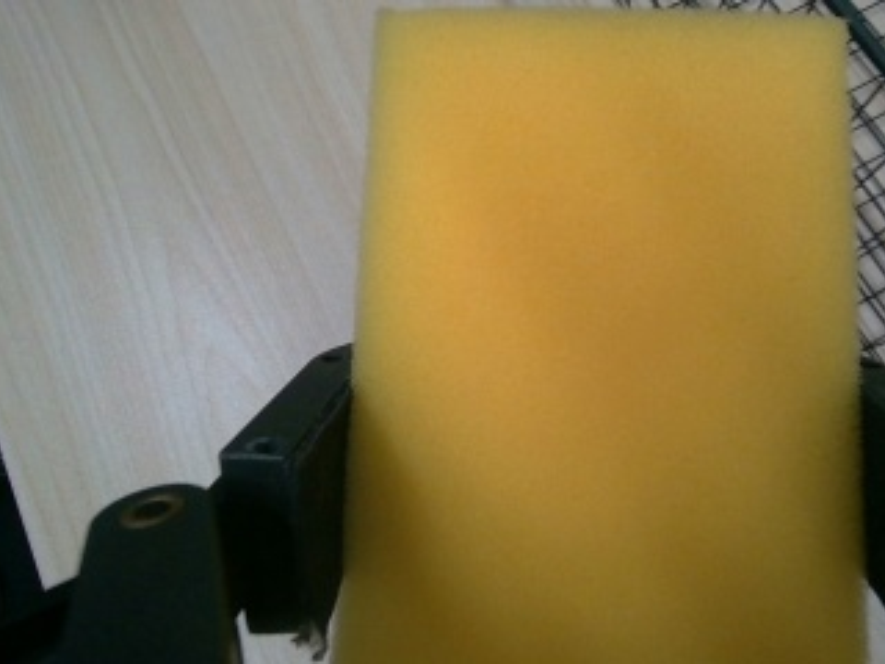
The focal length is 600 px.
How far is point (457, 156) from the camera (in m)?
0.077
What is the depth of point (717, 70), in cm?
7.7
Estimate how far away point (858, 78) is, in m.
0.218
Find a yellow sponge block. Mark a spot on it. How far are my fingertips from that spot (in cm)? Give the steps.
Where the fingertips would meet: pixel (577, 366), depth: about 11.2 cm
Yellow sponge block: pixel (609, 344), depth: about 7.6 cm
Ahead = object depth - fingertip depth = 7.6 - 11.2 = -3.6 cm
Right of the fingertips: about 0.1 cm
Down from the fingertips: about -0.5 cm
Total distance = sqrt(ahead^2 + right^2 + down^2) = sqrt((-3.6)^2 + 0.1^2 + (-0.5)^2) = 3.6 cm
